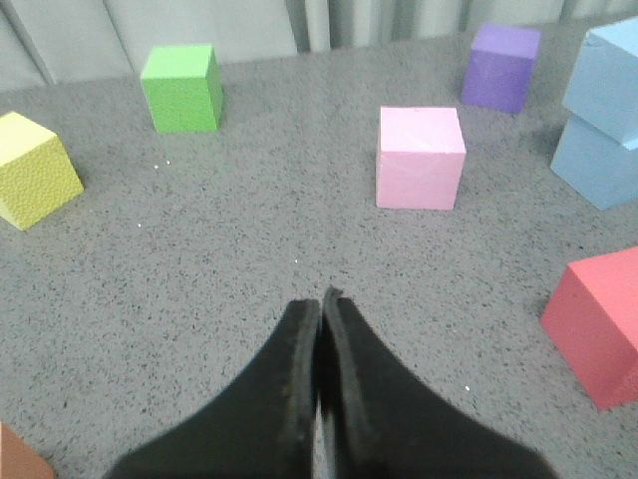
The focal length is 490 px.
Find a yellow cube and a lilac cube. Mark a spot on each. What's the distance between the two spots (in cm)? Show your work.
Yellow cube: pixel (38, 177), depth ≈ 39.0 cm
Lilac cube: pixel (503, 49), depth ≈ 46.8 cm
Offset in the image plane ≈ 41.8 cm
Depth offset = 46.8 − 39.0 = 7.8 cm
Total distance = √(offset in the image plane² + depth offset²) = √(41.8² + 7.8²) = 42.5 cm
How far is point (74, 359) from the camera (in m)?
0.315
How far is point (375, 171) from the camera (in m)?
0.440
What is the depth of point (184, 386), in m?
0.299
